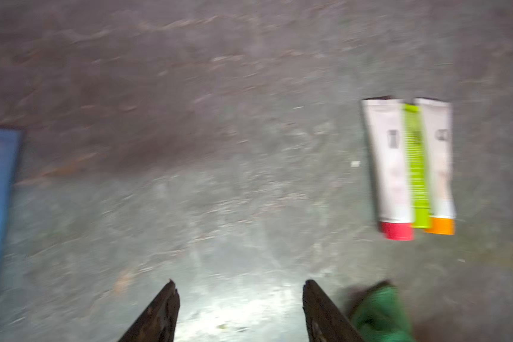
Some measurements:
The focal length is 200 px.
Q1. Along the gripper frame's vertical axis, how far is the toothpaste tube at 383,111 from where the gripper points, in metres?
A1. 0.044 m up

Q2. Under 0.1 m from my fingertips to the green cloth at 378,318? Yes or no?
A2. No

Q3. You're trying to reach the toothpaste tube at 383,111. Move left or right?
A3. Right

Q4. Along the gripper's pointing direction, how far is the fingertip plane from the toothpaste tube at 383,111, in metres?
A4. 0.197 m

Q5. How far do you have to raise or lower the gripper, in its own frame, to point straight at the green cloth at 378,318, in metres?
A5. 0.150 m down

